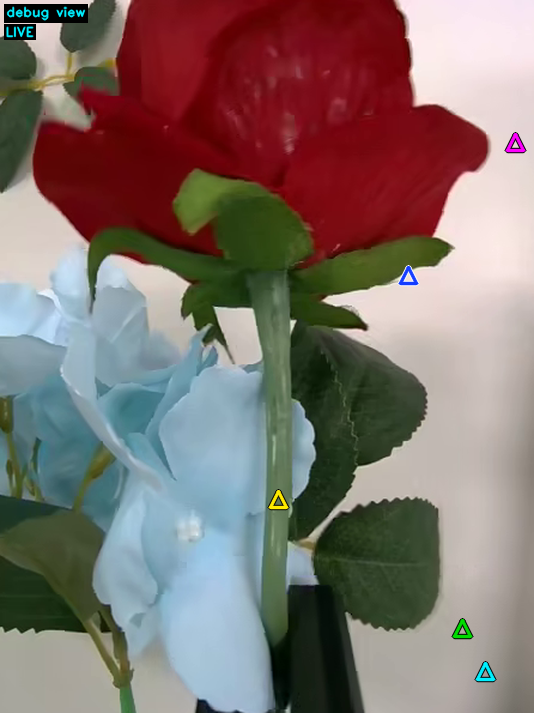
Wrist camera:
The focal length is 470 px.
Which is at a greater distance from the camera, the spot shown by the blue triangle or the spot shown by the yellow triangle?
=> It's the spot shown by the blue triangle.
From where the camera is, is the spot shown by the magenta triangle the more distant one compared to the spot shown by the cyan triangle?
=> yes
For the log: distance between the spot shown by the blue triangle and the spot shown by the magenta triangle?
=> About 84 mm.
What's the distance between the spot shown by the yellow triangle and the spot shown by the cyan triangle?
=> Just about 166 mm.
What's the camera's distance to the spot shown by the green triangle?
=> I'd say 191 mm.
